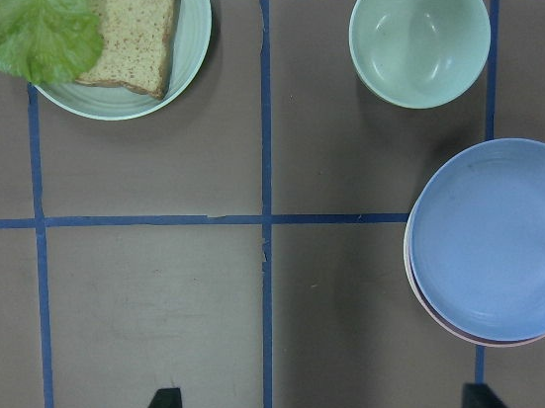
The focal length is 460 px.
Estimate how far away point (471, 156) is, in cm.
46.9
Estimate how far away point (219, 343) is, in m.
0.508
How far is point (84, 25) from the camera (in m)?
0.440
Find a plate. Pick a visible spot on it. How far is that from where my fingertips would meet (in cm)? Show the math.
Where the fingertips would meet: at (319, 396), depth ≈ 16.0 cm
Plate: at (503, 220), depth ≈ 50.3 cm
Ahead = object depth − fingertip depth = 50.3 − 16.0 = 34.3 cm
Right of the fingertips ≈ 22.9 cm
Down from the fingertips ≈ -7.0 cm
Straight-line distance = √(ahead² + right² + down²) = √(34.3² + 22.9² + (-7.0)²) = 41.8 cm
